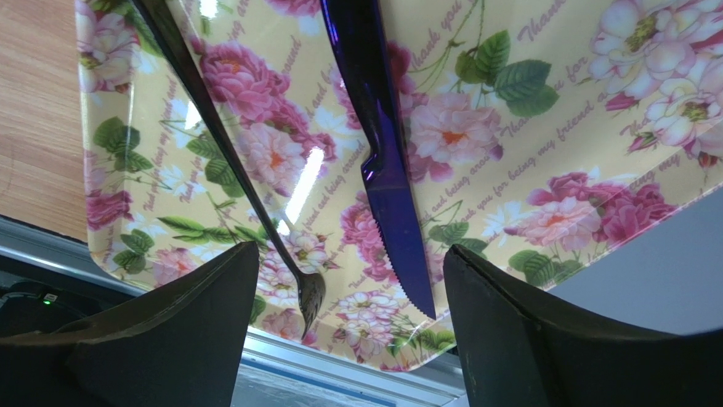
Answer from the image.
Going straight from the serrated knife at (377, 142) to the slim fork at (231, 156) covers 61 millimetres.
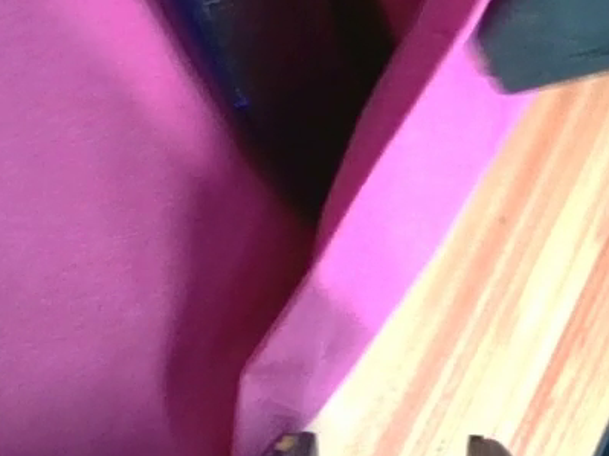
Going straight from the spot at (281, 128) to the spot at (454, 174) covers 45 millimetres.
